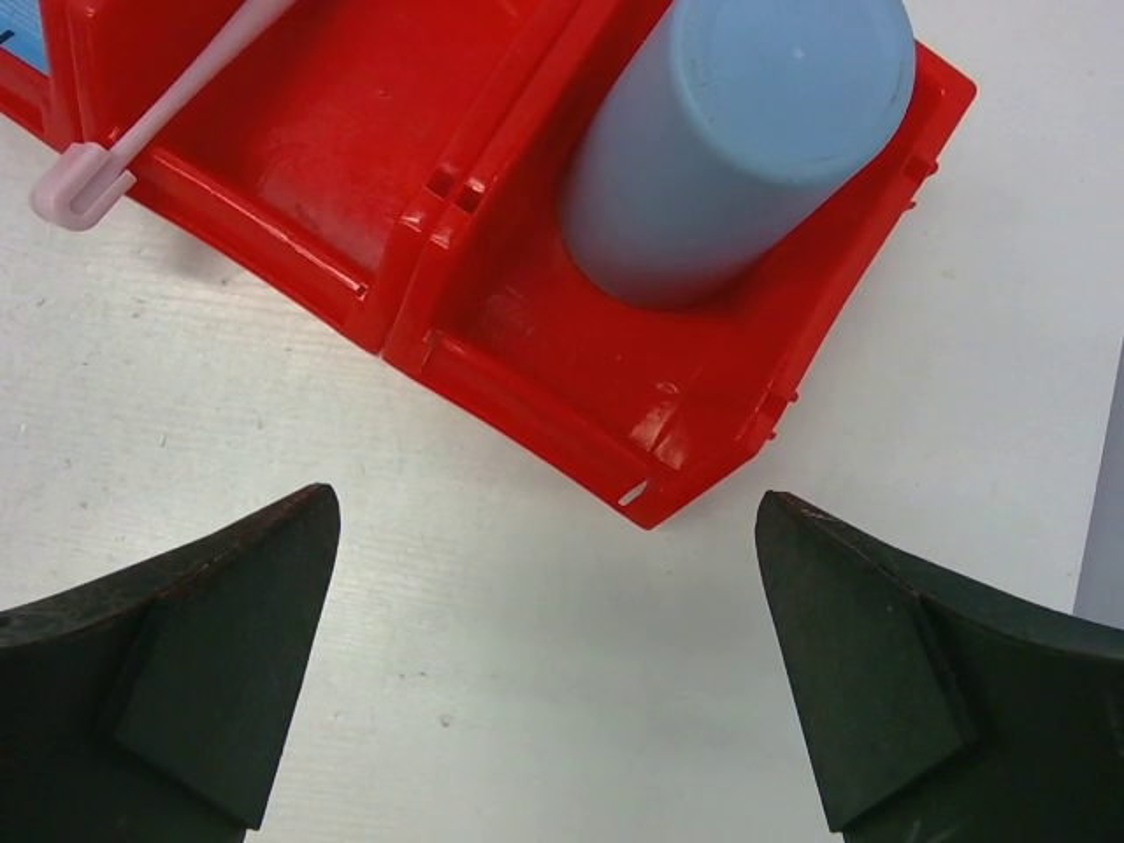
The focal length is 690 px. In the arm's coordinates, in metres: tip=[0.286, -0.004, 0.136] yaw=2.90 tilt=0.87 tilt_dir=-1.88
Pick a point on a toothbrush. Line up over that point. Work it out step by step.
Toothbrush: pixel (88, 180)
Going straight down, the gripper lands at: (522, 462)
Error right in the image ≈ -0.139 m
Error up in the image ≈ 0.093 m
Image right, in the arm's axes = (cos(yaw), sin(yaw)) = (cos(2.90), sin(2.90)) = (-0.971, 0.239)
Image up, in the arm's axes = (-sin(yaw), cos(yaw)) = (-0.239, -0.971)
Move = error right * image right + error up * image up = -0.139 * (-0.971, 0.239) + 0.093 * (-0.239, -0.971) = (0.113, -0.124) m
Target = tip + move = (0.286, -0.004) + (0.113, -0.124) = (0.399, -0.128) m
Distance to move = sqrt(0.113^2 + (-0.124)^2) = 0.168 m
Lined up to begin with (within 0.02 m)? 0.168 >= 0.02, so no
